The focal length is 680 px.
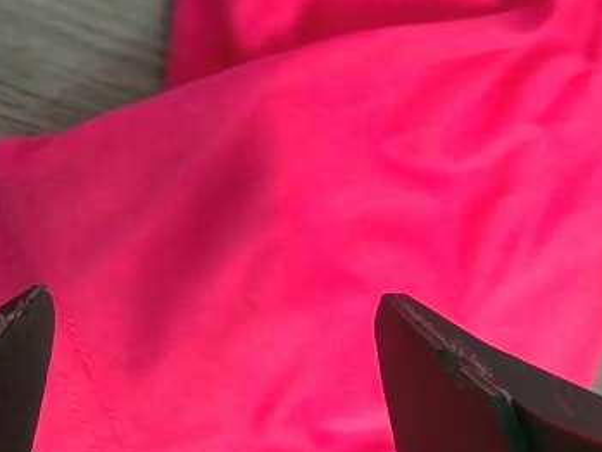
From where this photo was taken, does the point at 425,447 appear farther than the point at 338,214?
No

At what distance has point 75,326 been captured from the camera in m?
0.163

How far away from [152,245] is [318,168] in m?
0.050

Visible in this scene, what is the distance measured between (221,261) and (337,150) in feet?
0.144

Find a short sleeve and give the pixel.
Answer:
(54, 299)

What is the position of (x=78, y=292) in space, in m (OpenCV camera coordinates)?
(-0.054, 0.016, 0.161)

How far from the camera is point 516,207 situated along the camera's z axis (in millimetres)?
229

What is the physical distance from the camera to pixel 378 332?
150mm

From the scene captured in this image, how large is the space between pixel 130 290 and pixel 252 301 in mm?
35

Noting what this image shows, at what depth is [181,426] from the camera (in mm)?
185

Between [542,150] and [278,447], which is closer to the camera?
[278,447]

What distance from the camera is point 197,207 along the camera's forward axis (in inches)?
6.67

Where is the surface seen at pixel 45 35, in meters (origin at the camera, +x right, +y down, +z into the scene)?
(-0.056, -0.042, 0.143)

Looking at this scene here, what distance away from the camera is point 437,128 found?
204mm

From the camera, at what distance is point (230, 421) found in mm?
192

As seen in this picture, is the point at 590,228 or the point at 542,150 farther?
the point at 590,228

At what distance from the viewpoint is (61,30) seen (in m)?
0.144

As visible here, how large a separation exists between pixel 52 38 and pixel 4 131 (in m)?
0.023
